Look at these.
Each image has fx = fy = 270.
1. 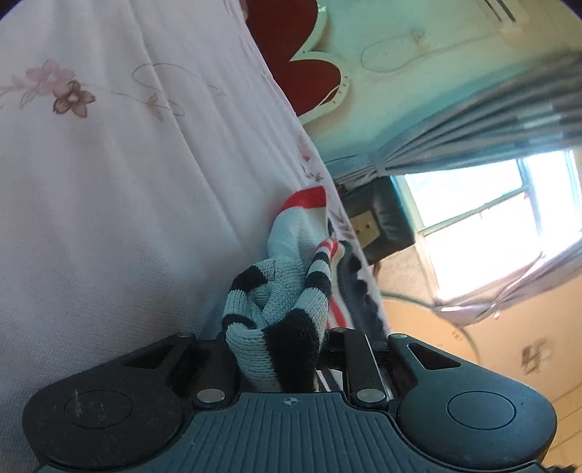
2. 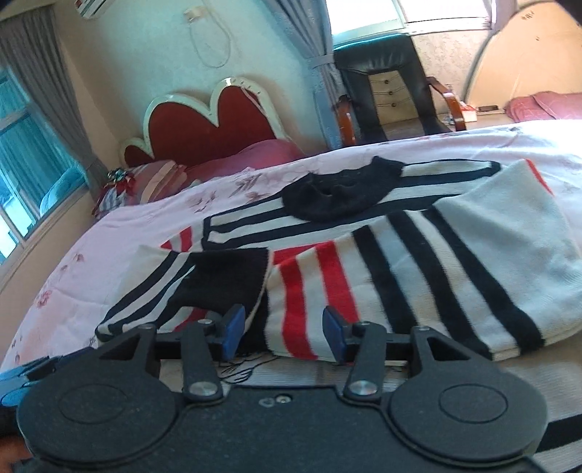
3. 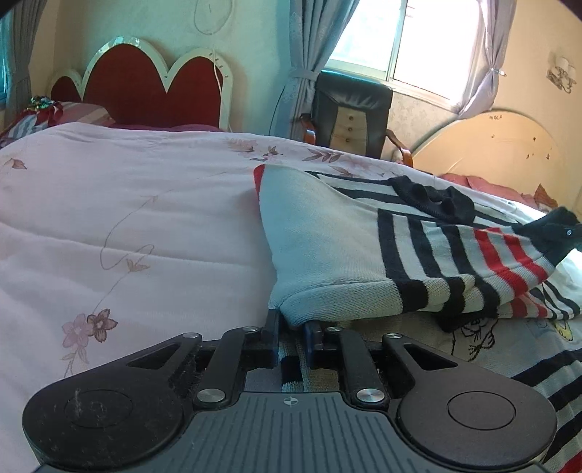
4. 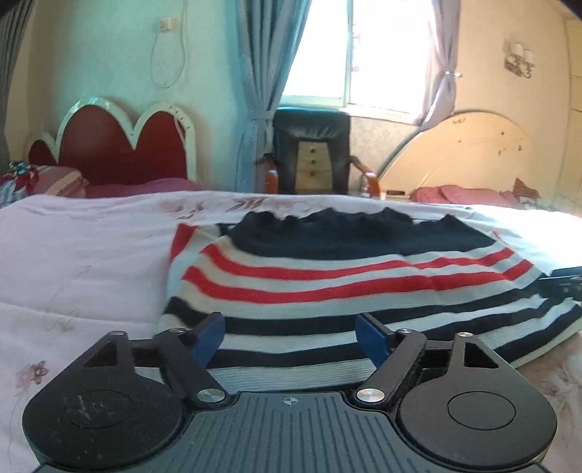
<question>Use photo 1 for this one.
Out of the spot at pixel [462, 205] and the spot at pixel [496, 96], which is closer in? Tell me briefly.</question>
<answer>That would be the spot at pixel [496, 96].</answer>
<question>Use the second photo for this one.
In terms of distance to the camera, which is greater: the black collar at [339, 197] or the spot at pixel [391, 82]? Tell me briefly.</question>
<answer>The spot at pixel [391, 82] is farther.</answer>
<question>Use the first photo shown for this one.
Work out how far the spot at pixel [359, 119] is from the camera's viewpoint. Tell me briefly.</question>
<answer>About 4.5 feet.</answer>
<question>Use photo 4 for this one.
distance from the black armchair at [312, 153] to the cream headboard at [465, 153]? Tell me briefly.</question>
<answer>Just about 3.7 feet.</answer>
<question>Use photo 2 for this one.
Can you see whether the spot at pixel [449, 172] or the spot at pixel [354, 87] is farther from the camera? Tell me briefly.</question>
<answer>That would be the spot at pixel [354, 87].</answer>
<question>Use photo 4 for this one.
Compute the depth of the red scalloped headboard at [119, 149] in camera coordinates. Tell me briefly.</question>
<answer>Depth: 4.4 feet.</answer>
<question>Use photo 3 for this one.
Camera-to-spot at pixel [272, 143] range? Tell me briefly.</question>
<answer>Approximately 1.3 feet.</answer>
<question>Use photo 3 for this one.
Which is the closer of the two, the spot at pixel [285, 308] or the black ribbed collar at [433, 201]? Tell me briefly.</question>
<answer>That would be the spot at pixel [285, 308].</answer>
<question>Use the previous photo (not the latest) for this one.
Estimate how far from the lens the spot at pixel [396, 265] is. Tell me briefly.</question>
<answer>Close to 0.6 feet.</answer>
